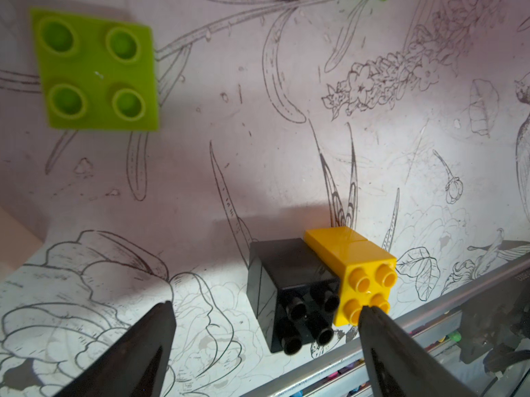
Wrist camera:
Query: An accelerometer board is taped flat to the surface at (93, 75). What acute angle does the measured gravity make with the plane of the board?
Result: 89 deg.
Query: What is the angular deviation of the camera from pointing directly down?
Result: 26 deg.
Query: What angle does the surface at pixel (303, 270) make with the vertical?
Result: 0 deg.
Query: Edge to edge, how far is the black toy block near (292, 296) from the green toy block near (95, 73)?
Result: 6.9 cm.
